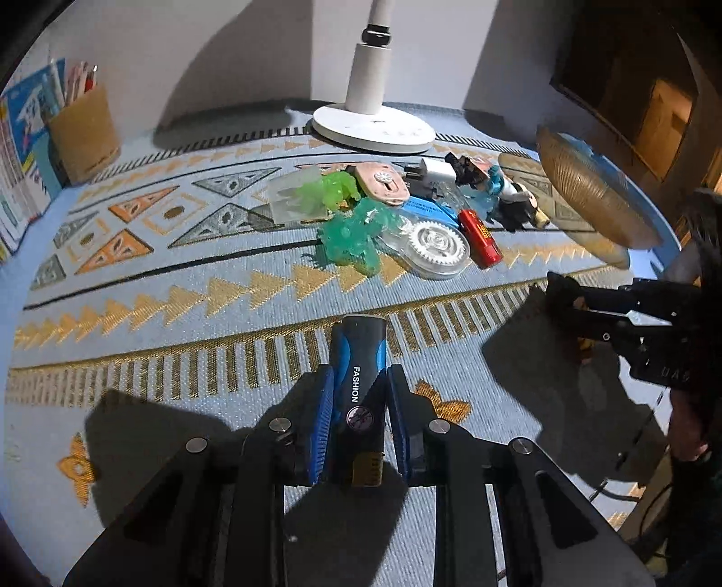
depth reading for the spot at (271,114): 0.313 metres
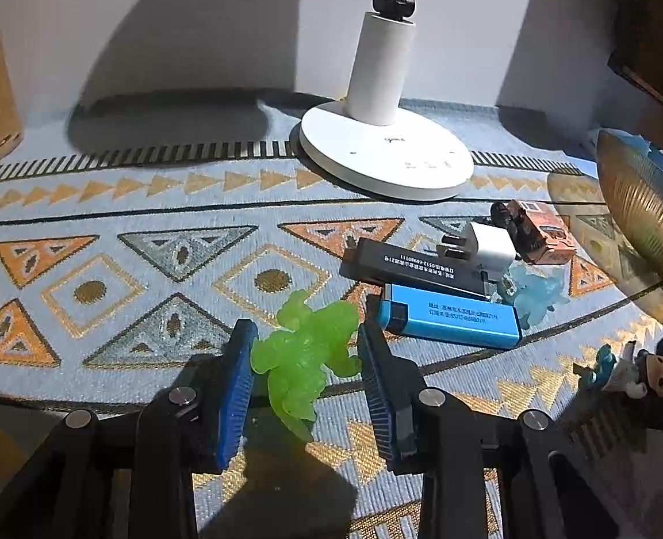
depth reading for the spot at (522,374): 0.166 metres
